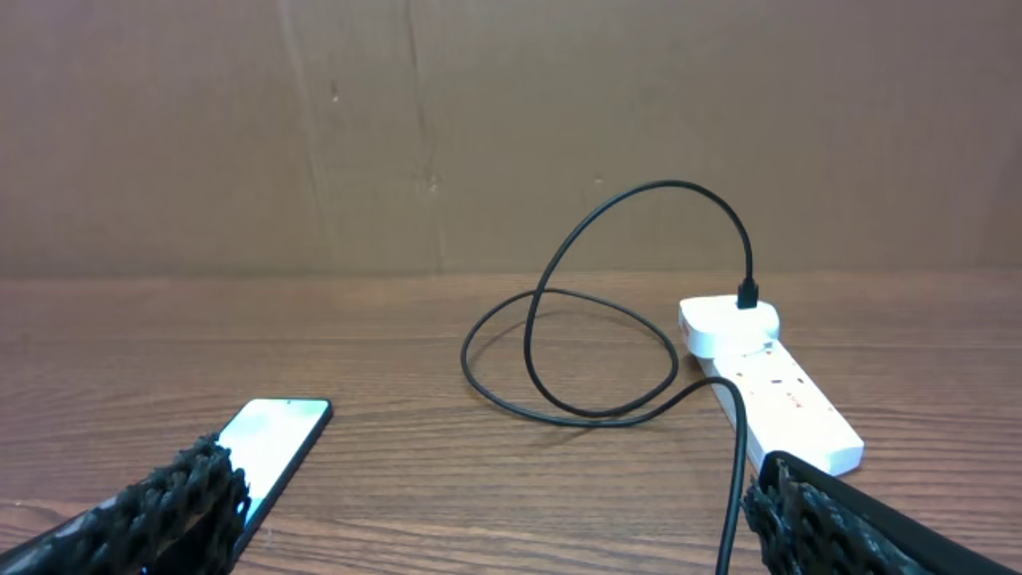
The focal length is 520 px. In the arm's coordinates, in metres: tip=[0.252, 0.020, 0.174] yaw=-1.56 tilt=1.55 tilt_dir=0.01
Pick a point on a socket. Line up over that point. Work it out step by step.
Socket: at (799, 419)
Where the gripper would land: below the image
Gap right in the image ≈ 0.176 m
Gap up in the image ≈ 0.192 m
Image right, in the arm's axes = (cos(yaw), sin(yaw)) = (cos(-1.56), sin(-1.56)) = (0.011, -1.000)
Image up, in the arm's axes = (-sin(yaw), cos(yaw)) = (1.000, 0.011)
Move = gap right * image right + gap up * image up = 0.176 * (0.011, -1.000) + 0.192 * (1.000, 0.011) = (0.194, -0.174) m
Target = tip + move = (0.252, 0.020) + (0.194, -0.174) = (0.446, -0.154) m
Distance to move = sqrt(0.194^2 + (-0.174)^2) = 0.261 m
Lined up before moving (within 0.02 m)? 0.261 >= 0.02, so no
